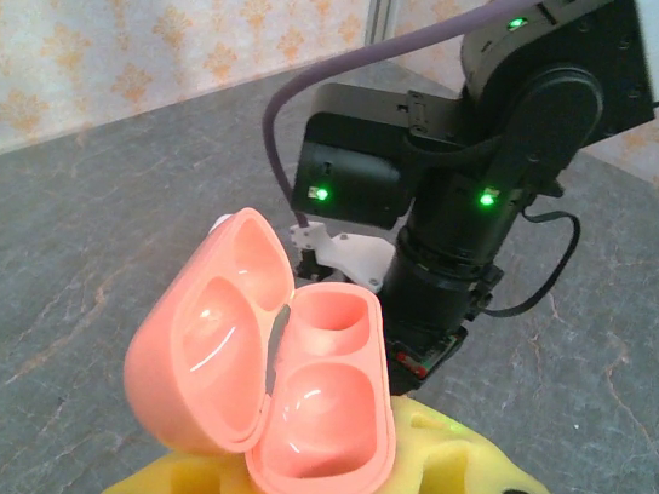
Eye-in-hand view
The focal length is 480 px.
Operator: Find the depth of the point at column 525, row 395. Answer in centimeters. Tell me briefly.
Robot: Maybe 38.9 cm.
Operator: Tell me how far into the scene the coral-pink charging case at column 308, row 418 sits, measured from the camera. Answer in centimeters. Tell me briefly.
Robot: 7.8 cm.
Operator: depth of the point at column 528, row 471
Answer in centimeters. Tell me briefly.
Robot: It's about 34.1 cm away.
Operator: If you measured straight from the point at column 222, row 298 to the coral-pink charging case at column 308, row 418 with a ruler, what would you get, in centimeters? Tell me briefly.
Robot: Roughly 2.5 cm in a straight line.
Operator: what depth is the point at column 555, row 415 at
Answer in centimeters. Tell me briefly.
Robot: About 37.8 cm.
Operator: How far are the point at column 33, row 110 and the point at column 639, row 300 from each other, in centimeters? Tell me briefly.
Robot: approx 71.0 cm
